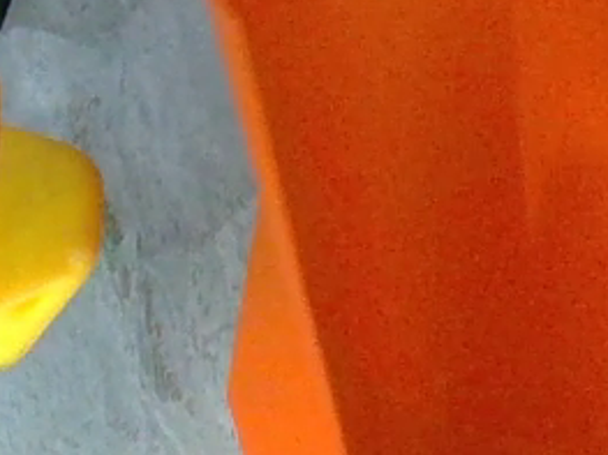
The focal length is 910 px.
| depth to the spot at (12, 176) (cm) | 12.1 |
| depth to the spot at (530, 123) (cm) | 10.6 |
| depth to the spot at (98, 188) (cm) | 12.2 |
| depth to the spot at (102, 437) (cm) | 20.5 |
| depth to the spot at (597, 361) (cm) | 9.1 |
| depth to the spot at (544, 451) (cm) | 9.4 |
